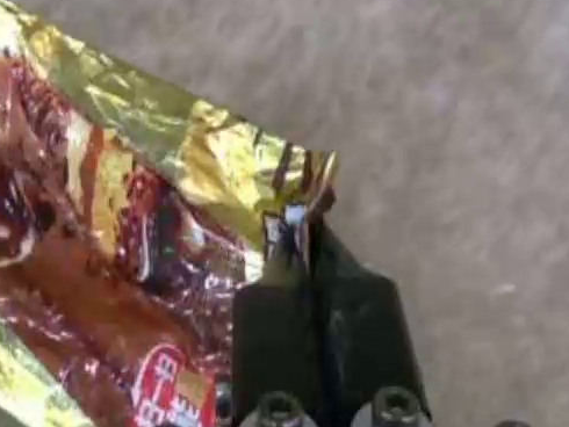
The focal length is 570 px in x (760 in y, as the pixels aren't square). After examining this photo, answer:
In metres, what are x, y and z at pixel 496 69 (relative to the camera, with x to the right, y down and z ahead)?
(0.068, -0.035, 0.191)

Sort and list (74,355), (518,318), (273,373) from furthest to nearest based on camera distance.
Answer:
(518,318)
(74,355)
(273,373)

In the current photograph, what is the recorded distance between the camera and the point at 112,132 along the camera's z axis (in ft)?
0.485

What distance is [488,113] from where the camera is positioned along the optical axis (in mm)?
185

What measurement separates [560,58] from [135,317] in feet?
0.497

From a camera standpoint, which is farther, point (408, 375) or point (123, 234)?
point (123, 234)

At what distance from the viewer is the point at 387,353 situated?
107mm

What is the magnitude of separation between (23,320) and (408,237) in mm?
107

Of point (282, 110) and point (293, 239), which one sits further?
point (282, 110)

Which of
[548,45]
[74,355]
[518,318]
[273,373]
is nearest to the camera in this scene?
[273,373]

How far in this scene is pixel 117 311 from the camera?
5.54 inches

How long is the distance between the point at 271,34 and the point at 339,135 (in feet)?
0.112

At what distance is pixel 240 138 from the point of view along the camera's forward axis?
145mm

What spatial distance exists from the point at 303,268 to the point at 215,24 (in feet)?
0.267

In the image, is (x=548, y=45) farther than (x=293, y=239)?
Yes

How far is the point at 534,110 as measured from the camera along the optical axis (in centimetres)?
18.7

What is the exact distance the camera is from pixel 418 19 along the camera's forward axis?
19.5 cm

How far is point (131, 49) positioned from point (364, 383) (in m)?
0.116

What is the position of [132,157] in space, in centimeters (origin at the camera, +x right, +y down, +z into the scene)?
(-4.0, -1.1, 14.7)

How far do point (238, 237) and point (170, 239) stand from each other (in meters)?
0.018

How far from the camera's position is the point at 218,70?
179 mm

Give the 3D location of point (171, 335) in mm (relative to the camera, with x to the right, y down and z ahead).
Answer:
(-29, 23, 139)

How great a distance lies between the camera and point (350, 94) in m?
0.181
